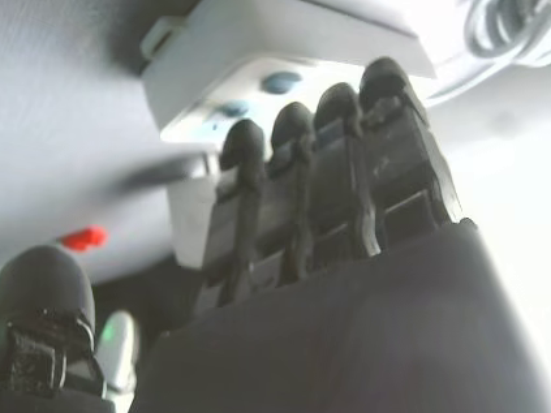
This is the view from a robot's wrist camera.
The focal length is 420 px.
Input: Which is the more faraway one, the spot at (100,254) or the spot at (206,112)?
Output: The spot at (100,254)
Input: Is the separation between the spot at (21,154) and the camera under 0.1m?
Output: No
Input: Need depth of the spot at (9,214) from the camera.
Output: Roughly 0.267m
Input: From where this photo was taken, how far away is the spot at (198,163)?
Output: Roughly 0.318m
